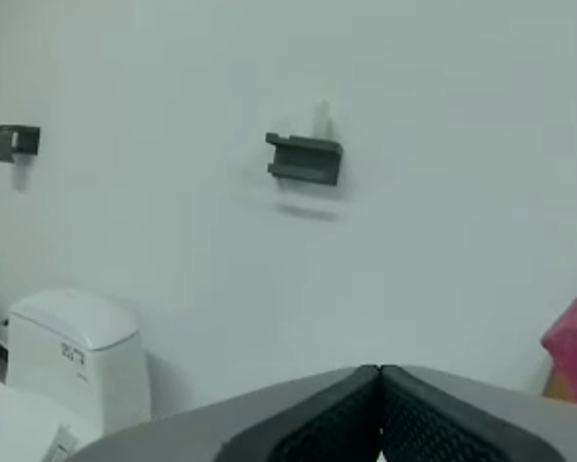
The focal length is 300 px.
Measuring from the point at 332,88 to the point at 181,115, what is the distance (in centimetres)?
42.4

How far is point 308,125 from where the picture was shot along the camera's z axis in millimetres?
664

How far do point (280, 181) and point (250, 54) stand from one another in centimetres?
35.1

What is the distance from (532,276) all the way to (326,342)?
59.9cm

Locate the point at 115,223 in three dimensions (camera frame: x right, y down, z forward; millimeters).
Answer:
(-544, -22, 942)

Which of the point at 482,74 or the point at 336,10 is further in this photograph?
the point at 336,10

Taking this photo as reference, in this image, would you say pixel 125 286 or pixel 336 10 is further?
pixel 125 286

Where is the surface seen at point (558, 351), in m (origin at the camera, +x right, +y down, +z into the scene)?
(0.202, 0.101, 0.162)

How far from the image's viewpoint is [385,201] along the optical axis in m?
0.703

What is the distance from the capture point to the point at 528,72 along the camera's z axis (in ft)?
1.784

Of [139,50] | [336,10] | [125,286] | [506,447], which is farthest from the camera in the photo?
[125,286]

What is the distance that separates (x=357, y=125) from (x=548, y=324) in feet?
2.548

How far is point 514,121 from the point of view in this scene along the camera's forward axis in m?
0.577

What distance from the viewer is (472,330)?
2.243 feet

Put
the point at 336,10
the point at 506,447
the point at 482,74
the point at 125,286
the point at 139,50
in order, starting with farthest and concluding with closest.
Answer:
the point at 125,286 > the point at 139,50 > the point at 336,10 > the point at 482,74 > the point at 506,447

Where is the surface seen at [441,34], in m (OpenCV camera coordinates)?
(0.355, -0.506, 0.600)

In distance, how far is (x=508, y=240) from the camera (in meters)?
0.624

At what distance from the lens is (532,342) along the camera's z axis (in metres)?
0.637

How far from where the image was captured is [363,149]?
70.0 centimetres

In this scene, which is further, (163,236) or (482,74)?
(163,236)

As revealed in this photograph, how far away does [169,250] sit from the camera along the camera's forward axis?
2.942 feet

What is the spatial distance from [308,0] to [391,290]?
2.630 ft

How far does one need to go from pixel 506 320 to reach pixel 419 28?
2.709ft
